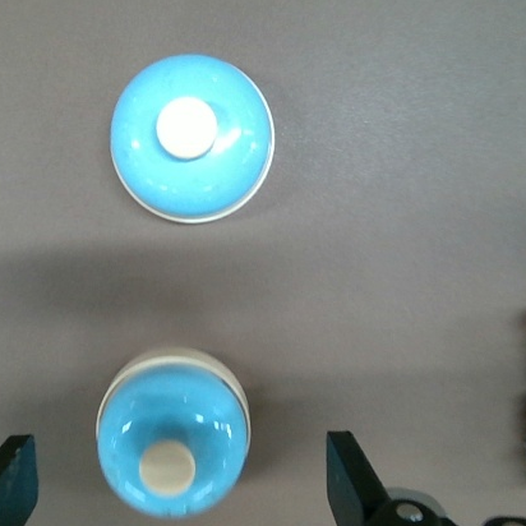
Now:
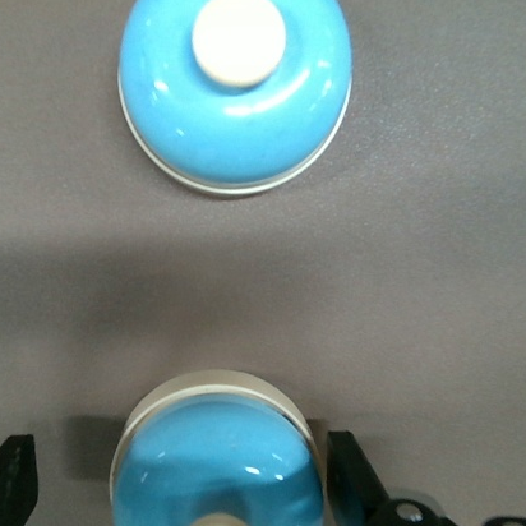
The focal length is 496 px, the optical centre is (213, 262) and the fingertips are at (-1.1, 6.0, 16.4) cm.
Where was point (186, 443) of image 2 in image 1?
[150, 396]
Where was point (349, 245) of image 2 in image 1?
[276, 260]
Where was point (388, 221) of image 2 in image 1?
[304, 243]
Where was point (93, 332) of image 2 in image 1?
[87, 319]
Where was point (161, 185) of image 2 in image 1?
[141, 213]
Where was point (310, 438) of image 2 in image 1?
[243, 400]
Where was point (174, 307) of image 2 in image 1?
[147, 300]
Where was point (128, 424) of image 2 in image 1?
[111, 384]
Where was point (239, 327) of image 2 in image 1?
[194, 316]
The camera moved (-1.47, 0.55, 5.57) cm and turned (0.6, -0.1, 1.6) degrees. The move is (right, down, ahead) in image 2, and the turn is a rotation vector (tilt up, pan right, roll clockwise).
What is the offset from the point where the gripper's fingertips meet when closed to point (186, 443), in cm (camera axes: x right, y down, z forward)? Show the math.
Match in image 1: (150, 396)
Lens distortion: small
Corrected for the turn = (150, 396) rotated by (-0.6, 0.1, -1.6) degrees = (155, 403)
Parallax in y = 403 - 443 = -40 px
Pixels from centre = 403 - 262 = 141 px
Depth = (focal length × move down - pixels from centre × move ahead) / parallax = (496 × 0.55 - 141 × 5.57) / (-40) = (272.8 - 785.37) / (-40) = -512.57 / (-40) = 12.8 cm
Right of the camera = (x - centre x) × depth / focal length = (186 - 213) × 12.8 / 496 = -0.7 cm
Down from the camera = (y - centre y) × depth / focal length = (443 - 262) × 12.8 / 496 = 4.7 cm
From the fingertips = (right, down, depth) - fingertips = (-0.7, 4.7, 12.8) - (-1.1, 6.0, 16.4) = (0.4, -1.3, -3.6) cm
Between the fingers? maybe
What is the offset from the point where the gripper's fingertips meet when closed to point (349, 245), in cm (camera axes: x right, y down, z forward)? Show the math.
Match in image 1: (276, 260)
Lens distortion: small
Corrected for the turn = (276, 260) rotated by (-0.6, 0.1, -1.6) degrees = (277, 263)
Parallax in x = 277 - 349 = -72 px
Pixels from centre = 277 - 213 = 64 px
Depth = (focal length × move right - pixels from centre × move ahead) / parallax = (496 × (-1.47) - 64 × 5.57) / (-72) = (-729.12 - 356.48) / (-72) = -1085.6 / (-72) = 15.1 cm
Right of the camera = (x - centre x) × depth / focal length = (349 - 213) × 15.1 / 496 = 4.1 cm
Down from the camera = (y - centre y) × depth / focal length = (245 - 262) × 15.1 / 496 = -0.5 cm
From the fingertips = (right, down, depth) - fingertips = (4.1, -0.5, 15.1) - (-1.1, 6.0, 16.4) = (5.2, -6.5, -1.3) cm
Between the fingers? no
